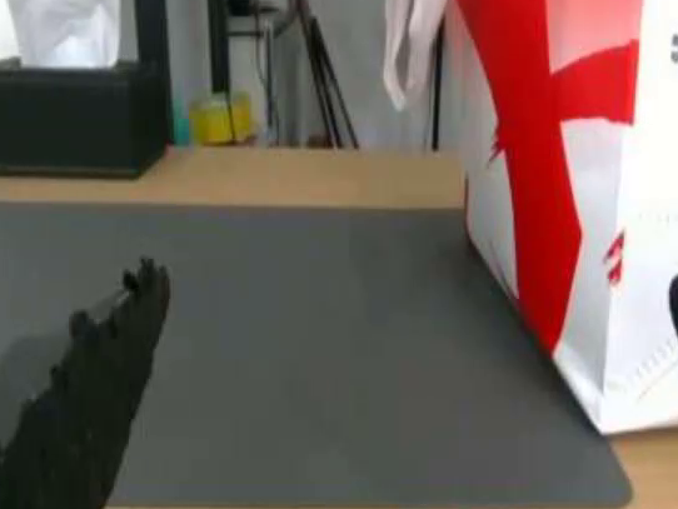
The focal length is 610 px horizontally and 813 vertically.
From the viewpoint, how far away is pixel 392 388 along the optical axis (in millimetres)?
378

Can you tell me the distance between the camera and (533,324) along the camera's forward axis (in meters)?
0.375

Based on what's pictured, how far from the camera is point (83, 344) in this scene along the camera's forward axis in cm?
9.5

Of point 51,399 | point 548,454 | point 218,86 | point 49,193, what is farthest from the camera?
point 218,86

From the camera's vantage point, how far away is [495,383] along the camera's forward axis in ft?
1.249

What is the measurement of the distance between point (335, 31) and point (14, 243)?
8.244 ft

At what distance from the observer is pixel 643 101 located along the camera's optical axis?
0.984 ft

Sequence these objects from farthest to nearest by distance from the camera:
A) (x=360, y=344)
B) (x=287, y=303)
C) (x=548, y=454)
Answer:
(x=287, y=303) > (x=360, y=344) > (x=548, y=454)

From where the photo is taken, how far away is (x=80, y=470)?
0.092 m

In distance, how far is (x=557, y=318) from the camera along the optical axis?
13.73 inches

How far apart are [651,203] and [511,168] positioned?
8.6 centimetres

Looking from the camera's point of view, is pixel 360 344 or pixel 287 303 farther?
pixel 287 303

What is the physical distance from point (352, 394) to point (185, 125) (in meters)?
0.890

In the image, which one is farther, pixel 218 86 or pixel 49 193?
pixel 218 86

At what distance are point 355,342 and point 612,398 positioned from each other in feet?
0.562

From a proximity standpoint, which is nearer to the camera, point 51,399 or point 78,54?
point 51,399

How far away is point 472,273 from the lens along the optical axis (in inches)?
20.33

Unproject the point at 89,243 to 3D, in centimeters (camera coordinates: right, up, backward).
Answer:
(-22.8, 0.7, -57.0)

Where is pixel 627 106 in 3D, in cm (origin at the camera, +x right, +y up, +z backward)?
(14.6, 5.6, -30.2)

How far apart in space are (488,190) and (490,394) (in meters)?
0.103

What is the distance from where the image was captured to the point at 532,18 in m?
0.335

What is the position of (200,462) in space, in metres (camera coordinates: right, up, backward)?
(-0.073, -0.083, -0.324)

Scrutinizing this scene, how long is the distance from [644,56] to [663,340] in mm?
113
